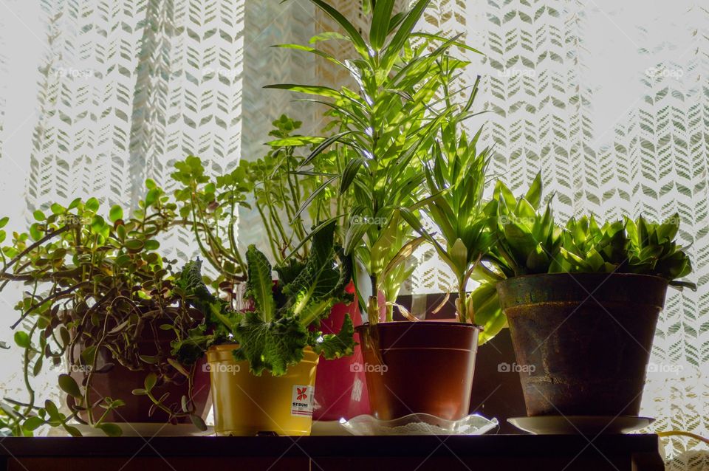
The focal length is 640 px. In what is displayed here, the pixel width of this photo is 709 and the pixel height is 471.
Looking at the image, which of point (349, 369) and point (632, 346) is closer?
point (632, 346)

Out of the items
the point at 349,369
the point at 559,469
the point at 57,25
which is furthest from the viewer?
the point at 57,25

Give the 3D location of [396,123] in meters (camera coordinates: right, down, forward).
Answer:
(0.07, -0.19, 1.11)

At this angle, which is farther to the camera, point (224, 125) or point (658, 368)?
point (224, 125)

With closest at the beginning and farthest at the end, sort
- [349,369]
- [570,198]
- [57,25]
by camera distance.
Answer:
[349,369]
[570,198]
[57,25]

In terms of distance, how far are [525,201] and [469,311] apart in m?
0.19

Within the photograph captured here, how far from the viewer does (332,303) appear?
0.96 meters

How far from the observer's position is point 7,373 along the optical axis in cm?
145

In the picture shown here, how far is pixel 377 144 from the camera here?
3.59ft

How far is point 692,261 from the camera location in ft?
4.23

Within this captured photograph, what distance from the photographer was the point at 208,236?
1.23 metres

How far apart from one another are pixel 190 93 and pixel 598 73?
0.97 m

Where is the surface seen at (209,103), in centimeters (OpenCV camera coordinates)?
(-36, -33, 161)

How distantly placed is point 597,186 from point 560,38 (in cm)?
36

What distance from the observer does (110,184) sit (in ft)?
5.10

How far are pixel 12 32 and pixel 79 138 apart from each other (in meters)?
0.33

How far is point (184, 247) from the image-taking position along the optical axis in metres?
1.52

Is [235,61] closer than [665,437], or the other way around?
[665,437]

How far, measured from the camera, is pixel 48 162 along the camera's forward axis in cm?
156

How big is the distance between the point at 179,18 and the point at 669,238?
1303 mm

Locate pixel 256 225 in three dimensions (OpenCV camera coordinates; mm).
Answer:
(-229, -23, 1505)

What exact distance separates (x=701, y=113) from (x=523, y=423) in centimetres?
86

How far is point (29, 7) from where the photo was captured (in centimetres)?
163
